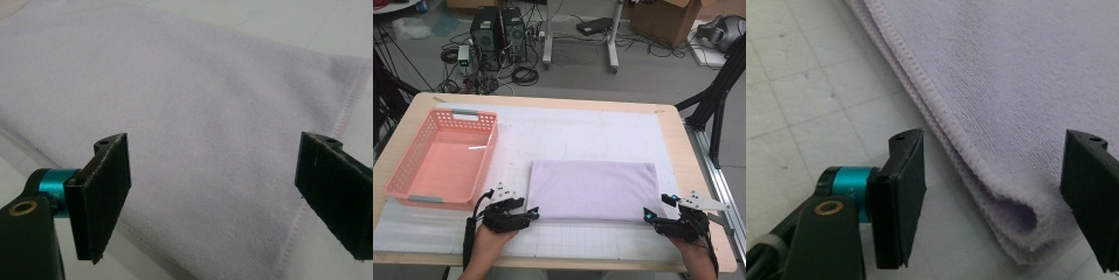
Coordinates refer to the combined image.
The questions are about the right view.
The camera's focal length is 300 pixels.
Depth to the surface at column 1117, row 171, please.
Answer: Maybe 7 centimetres.
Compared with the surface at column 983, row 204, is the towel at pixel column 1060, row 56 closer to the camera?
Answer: no
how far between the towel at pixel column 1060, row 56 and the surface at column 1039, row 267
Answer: I'd say 12 centimetres.
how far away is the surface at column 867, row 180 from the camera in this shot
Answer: 7 centimetres.
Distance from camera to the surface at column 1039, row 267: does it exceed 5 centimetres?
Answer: yes
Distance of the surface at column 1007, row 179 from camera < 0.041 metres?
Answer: no
